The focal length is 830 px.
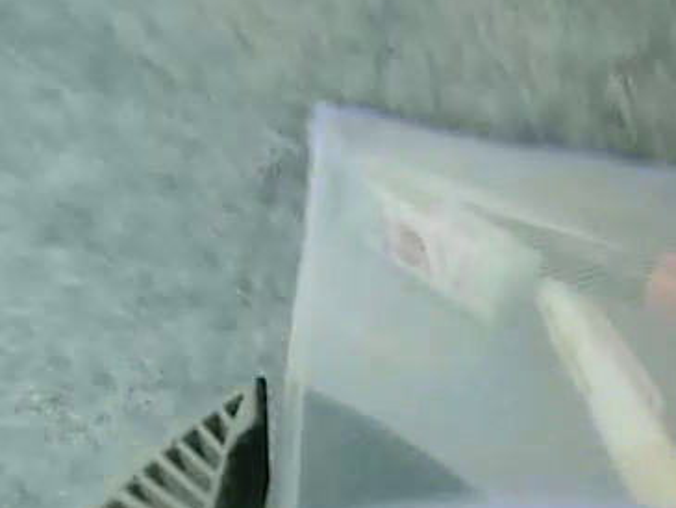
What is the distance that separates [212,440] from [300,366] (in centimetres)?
10.1

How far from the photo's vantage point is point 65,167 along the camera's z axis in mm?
265

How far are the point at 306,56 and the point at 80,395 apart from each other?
12.7cm

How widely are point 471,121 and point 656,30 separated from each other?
0.216 ft

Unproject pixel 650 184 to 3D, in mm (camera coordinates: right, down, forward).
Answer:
(81, -18, 216)

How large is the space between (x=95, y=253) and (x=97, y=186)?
0.021 metres

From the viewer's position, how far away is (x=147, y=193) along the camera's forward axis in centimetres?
26.4

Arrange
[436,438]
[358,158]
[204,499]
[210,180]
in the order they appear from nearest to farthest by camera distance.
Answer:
[204,499] → [436,438] → [358,158] → [210,180]

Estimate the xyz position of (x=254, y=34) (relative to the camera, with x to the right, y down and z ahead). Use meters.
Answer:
(-0.027, -0.070, 0.269)

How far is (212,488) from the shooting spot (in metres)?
0.084

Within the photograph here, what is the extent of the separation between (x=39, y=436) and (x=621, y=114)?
0.677ft

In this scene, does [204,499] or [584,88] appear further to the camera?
[584,88]

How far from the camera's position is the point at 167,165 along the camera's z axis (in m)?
0.265

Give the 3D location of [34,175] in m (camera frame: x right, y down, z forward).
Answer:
(-0.096, -0.025, 0.265)

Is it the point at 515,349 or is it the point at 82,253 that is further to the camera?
the point at 82,253

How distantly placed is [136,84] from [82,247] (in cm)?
5.4

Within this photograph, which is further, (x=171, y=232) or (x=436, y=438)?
(x=171, y=232)

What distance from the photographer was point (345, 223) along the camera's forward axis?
0.208 meters

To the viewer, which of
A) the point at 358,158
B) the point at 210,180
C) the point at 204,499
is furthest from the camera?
the point at 210,180

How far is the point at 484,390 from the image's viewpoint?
186 millimetres

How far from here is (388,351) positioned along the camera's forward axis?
19.0 cm

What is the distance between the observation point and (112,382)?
0.258 metres

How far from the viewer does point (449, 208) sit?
195mm
